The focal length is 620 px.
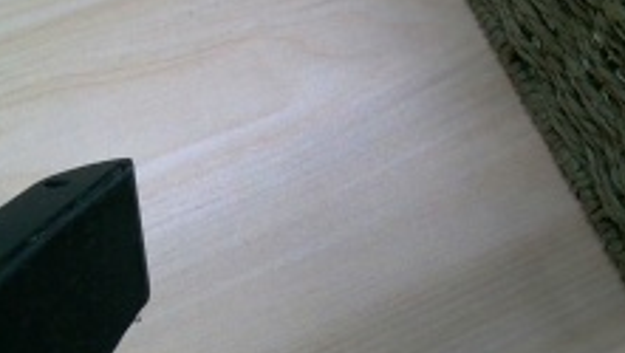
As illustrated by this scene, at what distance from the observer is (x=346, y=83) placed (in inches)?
7.70

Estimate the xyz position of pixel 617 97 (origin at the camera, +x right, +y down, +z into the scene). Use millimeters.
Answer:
(74, -19, 140)

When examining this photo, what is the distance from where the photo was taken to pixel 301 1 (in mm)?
207

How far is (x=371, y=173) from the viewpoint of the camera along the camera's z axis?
18.5 centimetres

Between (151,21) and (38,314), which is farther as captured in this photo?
(151,21)

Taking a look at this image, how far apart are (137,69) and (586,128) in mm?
138

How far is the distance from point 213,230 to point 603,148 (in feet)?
0.37

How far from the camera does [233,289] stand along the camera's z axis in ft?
0.58

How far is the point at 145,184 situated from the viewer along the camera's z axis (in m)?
0.19

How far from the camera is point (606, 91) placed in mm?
144

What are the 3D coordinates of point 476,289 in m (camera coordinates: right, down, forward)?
(0.047, 0.032, 0.170)

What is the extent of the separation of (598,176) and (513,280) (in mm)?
38

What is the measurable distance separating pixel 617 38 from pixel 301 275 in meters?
0.10

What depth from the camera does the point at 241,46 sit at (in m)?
0.20

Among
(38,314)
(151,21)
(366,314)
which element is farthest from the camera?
(151,21)

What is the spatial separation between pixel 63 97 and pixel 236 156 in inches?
2.28

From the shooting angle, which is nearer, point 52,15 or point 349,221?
point 349,221

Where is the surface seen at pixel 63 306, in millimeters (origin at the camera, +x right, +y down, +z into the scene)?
(-28, 15, 75)

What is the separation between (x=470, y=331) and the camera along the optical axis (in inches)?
6.56

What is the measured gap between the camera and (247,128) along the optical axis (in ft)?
0.64

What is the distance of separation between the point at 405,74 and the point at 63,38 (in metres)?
0.11

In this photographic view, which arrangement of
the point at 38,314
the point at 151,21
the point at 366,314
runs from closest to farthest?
the point at 38,314
the point at 366,314
the point at 151,21
